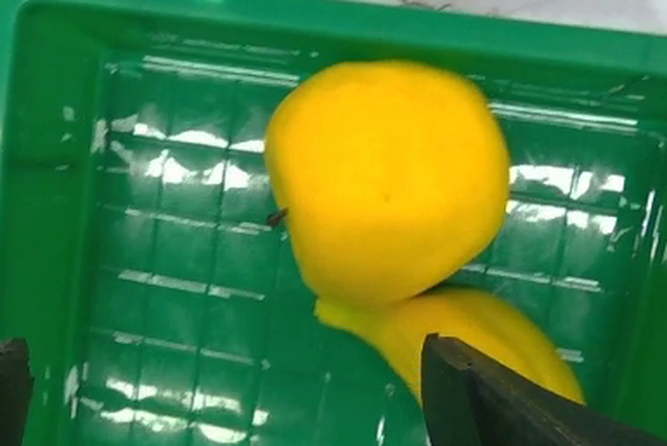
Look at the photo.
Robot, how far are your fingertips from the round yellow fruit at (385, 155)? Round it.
Approx. 3 in
